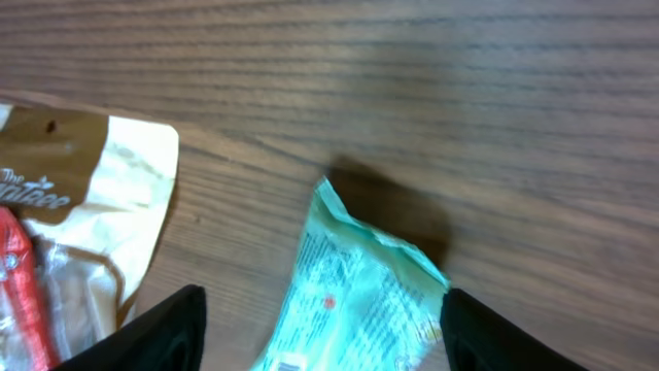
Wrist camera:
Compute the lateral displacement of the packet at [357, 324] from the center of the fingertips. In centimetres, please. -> Right 1.4 centimetres
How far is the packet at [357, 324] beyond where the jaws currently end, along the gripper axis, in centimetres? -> Approximately 3.6 centimetres
